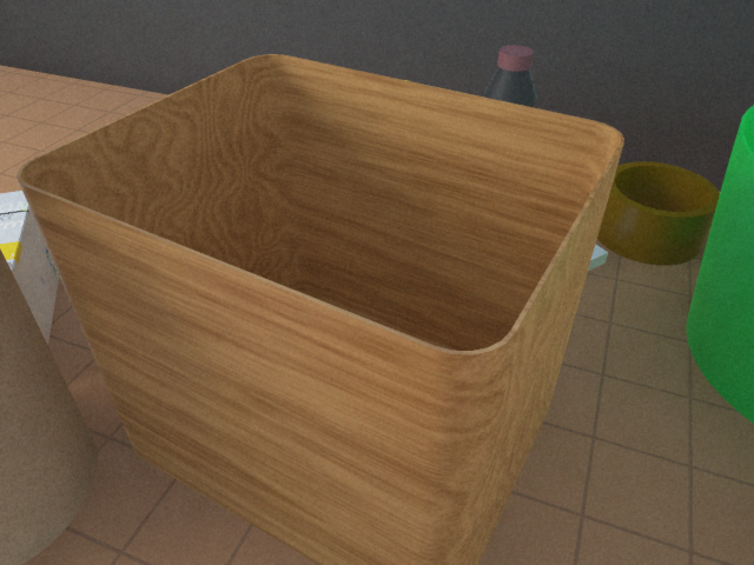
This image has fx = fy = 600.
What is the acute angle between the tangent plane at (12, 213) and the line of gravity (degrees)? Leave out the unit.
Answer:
90
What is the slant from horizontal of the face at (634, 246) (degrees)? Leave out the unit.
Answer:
90
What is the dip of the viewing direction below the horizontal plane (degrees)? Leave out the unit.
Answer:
39
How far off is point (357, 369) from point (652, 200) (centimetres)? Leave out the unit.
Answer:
46.0
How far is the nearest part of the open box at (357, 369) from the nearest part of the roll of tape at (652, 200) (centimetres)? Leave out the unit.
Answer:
17.4
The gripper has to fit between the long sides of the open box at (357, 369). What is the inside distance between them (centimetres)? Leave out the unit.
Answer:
17.4
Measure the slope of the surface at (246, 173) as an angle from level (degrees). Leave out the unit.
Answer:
90
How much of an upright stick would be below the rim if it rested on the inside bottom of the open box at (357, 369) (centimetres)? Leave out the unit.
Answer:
18.5
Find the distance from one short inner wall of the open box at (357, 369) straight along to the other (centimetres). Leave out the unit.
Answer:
21.5
